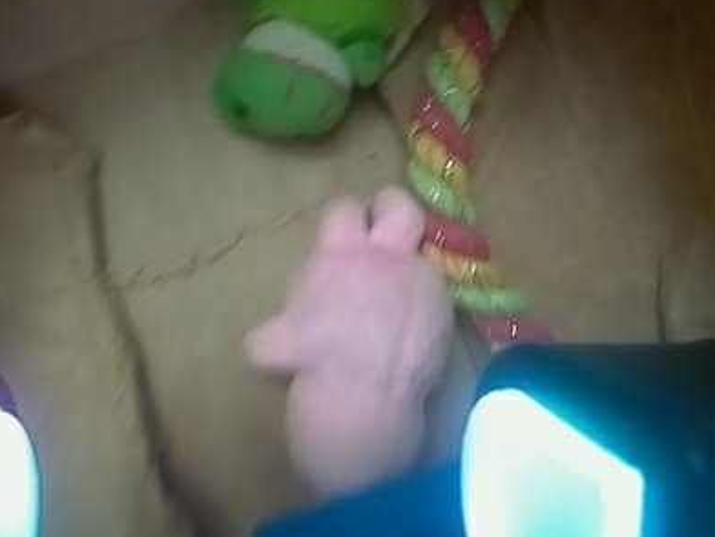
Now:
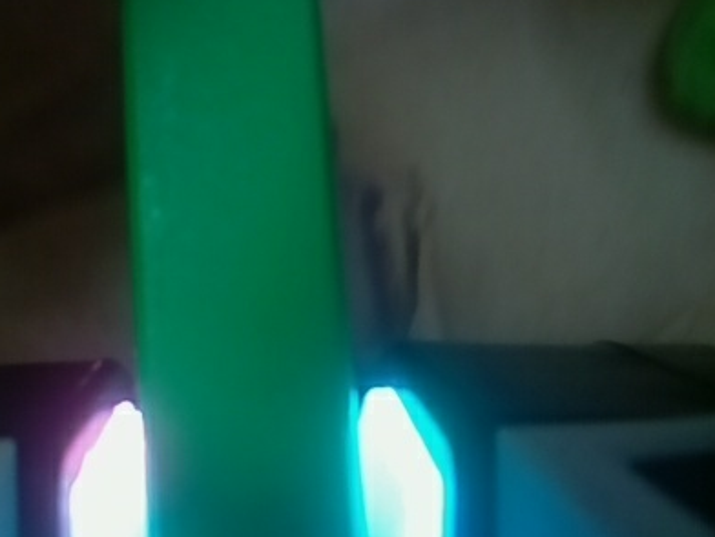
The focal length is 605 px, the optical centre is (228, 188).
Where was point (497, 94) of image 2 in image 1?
[134, 105]
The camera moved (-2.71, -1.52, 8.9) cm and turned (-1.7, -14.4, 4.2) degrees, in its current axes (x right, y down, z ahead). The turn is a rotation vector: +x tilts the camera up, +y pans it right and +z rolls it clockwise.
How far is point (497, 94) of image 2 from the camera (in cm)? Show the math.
In image 1: (134, 105)
Lens distortion: small
Without the rotation = (134, 105) rotated by (1.7, 14.4, -4.2) degrees = (280, 89)
Disparity in x = 280 - 497 = -217 px
Pixels from centre = 280 - 228 = 52 px
Depth = (focal length × move right - pixels from centre × move ahead) / disparity = (605 × (-2.71) - 52 × 8.9) / (-217) = (-1639.55 - 462.8) / (-217) = -2102.35 / (-217) = 9.7 cm
